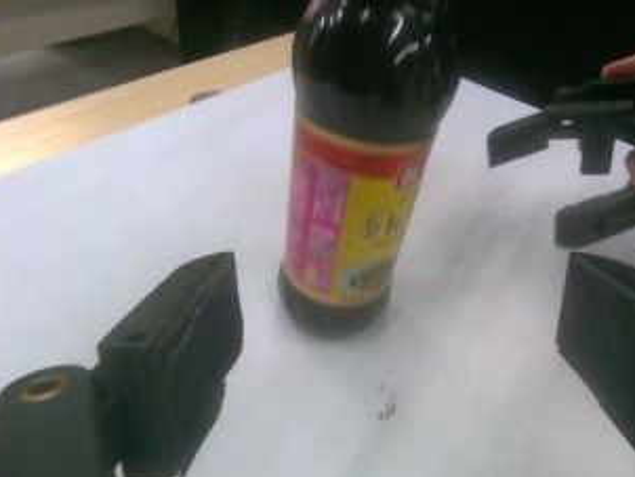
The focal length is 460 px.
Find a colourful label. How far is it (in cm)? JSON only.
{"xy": [356, 177], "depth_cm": 18.4}
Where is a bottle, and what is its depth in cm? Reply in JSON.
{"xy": [375, 51], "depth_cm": 15.2}
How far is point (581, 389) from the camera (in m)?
0.266
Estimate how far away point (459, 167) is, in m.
0.418
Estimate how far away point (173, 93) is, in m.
0.472
